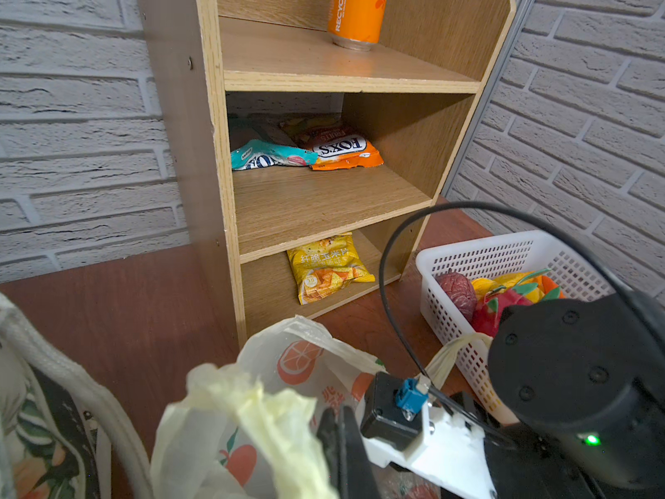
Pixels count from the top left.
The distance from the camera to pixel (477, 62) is 0.338 m.
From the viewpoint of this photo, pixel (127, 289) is 0.444 m away.
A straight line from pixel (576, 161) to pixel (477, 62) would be 0.433 m long.
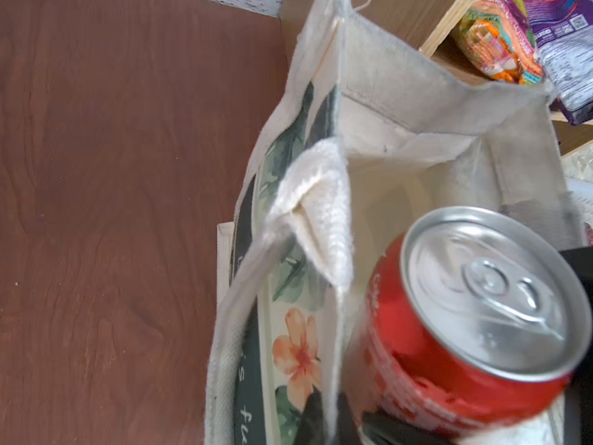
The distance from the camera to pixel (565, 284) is 0.094 m.
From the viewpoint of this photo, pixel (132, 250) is 0.303 m away.
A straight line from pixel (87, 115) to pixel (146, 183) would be 0.086 m long.
